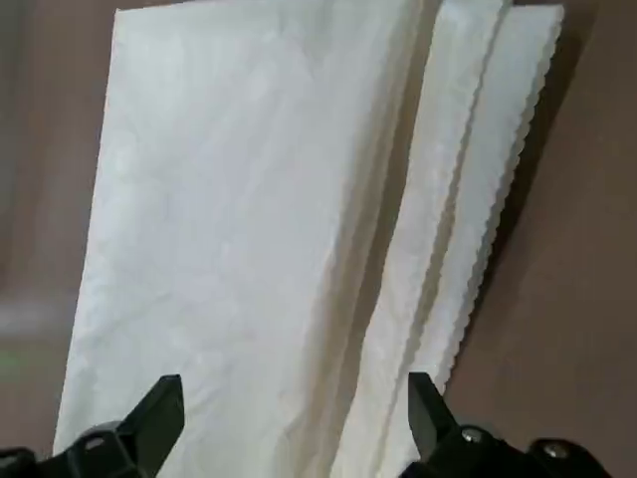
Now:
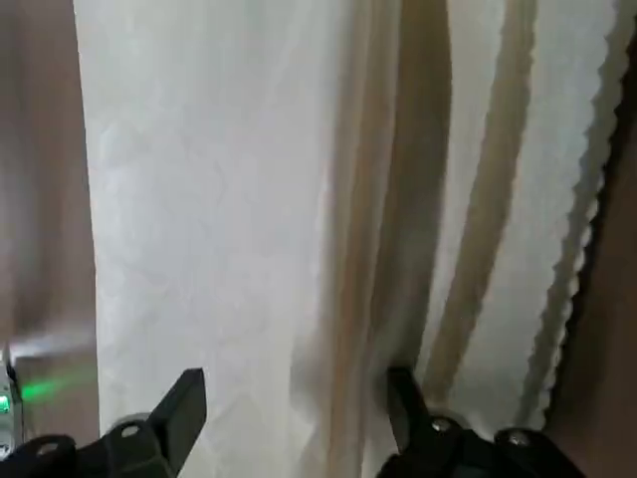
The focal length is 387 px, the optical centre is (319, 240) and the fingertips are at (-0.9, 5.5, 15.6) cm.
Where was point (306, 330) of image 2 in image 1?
[295, 345]
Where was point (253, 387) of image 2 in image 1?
[232, 383]
